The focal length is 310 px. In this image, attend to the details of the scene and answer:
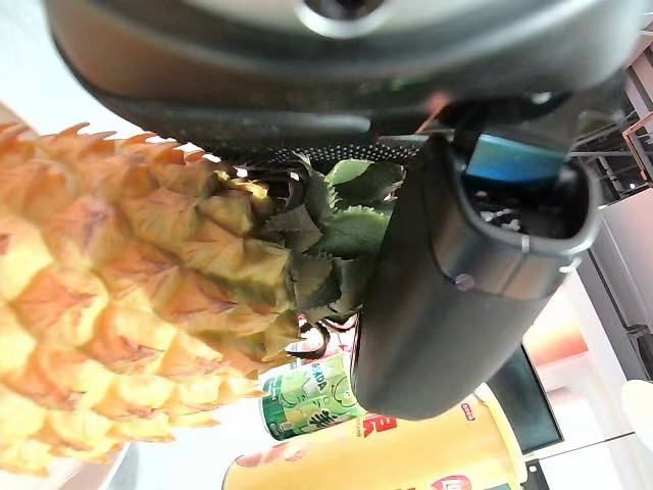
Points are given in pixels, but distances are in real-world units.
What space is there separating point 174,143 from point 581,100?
8.5 centimetres

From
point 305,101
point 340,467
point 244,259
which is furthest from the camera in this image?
point 340,467

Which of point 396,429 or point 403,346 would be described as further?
point 396,429

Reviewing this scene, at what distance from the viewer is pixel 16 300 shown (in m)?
0.064

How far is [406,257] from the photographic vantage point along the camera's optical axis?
0.209 feet

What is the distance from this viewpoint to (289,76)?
0.048 m

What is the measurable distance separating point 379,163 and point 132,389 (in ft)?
0.262

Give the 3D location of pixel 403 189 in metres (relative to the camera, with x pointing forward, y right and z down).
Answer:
(0.065, 0.013, -0.015)

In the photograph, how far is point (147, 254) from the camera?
73 millimetres

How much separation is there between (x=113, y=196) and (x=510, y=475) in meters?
0.281

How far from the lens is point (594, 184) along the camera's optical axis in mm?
61

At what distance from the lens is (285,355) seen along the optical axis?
81 mm

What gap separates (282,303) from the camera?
7.3cm

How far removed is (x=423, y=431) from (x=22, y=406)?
228 millimetres

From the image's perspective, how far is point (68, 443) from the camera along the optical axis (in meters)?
0.071

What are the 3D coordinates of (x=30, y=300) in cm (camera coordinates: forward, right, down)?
(6.5, -6.6, 0.9)

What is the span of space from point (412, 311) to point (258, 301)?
0.035 m

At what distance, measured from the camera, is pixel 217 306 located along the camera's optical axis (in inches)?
2.86

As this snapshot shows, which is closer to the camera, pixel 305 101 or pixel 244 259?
pixel 305 101

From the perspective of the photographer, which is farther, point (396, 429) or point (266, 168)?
point (396, 429)

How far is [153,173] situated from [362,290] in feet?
0.192

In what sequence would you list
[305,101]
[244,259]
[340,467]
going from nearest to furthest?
[305,101]
[244,259]
[340,467]

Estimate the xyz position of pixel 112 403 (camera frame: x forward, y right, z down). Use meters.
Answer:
(0.073, -0.054, 0.034)
